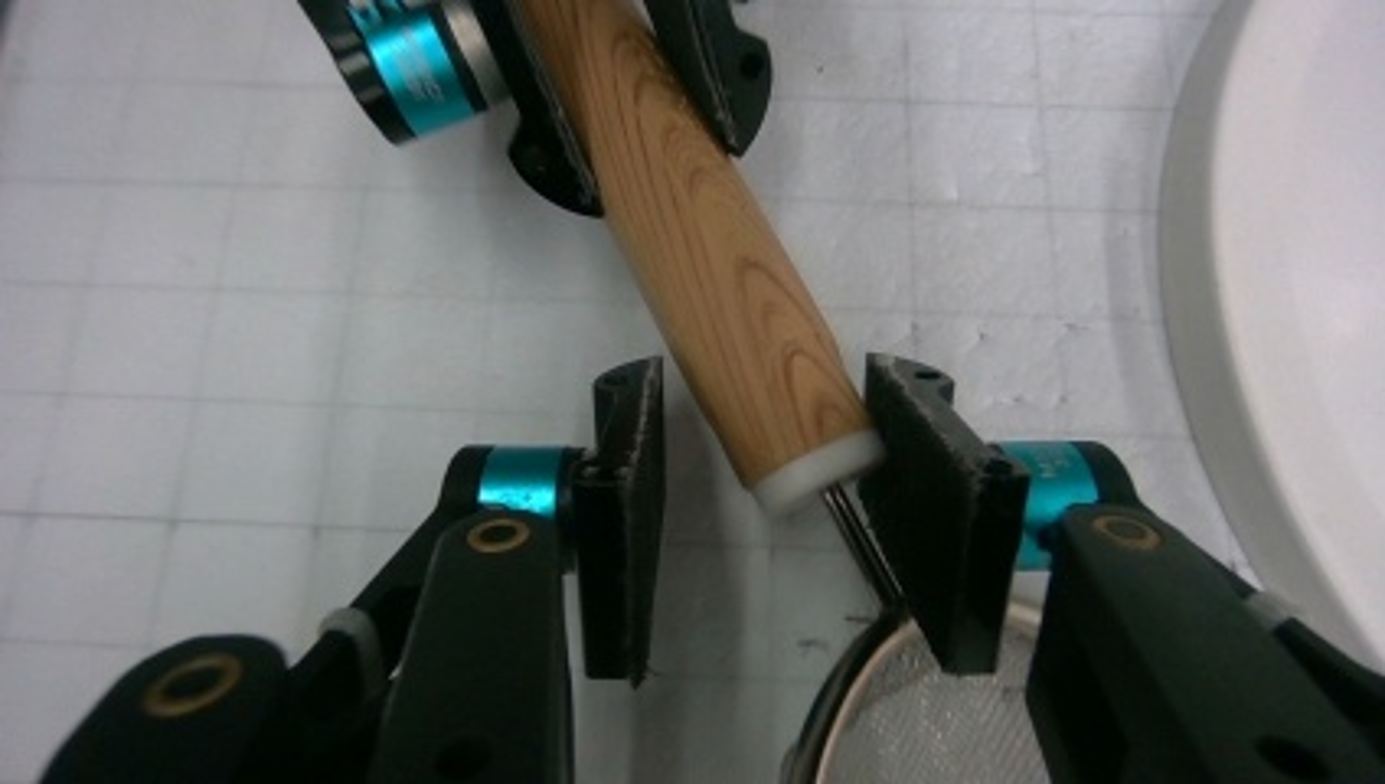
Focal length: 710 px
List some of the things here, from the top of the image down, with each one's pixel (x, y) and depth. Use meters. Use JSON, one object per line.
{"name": "white plate", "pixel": [1272, 240], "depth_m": 0.106}
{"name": "metal mesh strainer", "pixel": [886, 713], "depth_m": 0.102}

